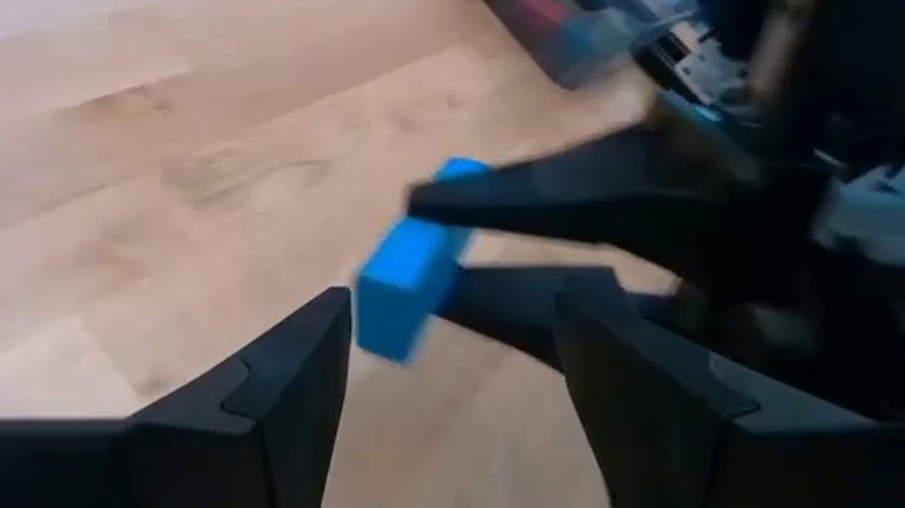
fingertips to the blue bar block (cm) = 1.4
